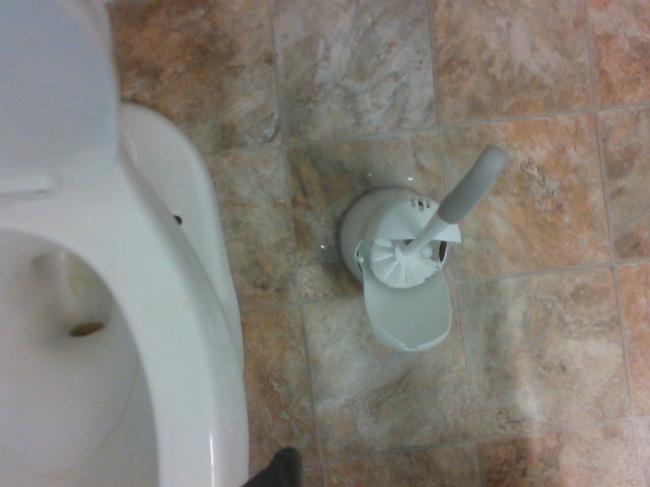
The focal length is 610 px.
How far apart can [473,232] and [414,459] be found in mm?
293

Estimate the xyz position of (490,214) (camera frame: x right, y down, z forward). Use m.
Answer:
(0.206, -0.029, 0.780)

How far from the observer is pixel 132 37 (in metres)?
0.78

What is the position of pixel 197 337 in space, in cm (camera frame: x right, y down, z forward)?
(-8.3, 6.4, 39.6)

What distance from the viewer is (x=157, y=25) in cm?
77.6

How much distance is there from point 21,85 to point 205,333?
8.50 inches

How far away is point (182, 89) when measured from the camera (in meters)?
0.78

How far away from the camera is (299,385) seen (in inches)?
30.35

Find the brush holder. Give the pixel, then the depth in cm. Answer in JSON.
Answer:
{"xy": [407, 312], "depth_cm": 64.6}

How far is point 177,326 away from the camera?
0.40 meters

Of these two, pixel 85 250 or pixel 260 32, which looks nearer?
pixel 85 250

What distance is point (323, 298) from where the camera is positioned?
77.5 cm

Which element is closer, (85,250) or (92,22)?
(92,22)

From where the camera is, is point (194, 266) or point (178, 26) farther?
point (178, 26)

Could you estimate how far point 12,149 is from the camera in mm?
288

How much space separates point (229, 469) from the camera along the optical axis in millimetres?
400

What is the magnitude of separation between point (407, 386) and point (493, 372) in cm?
10.8

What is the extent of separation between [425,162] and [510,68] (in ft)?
0.53
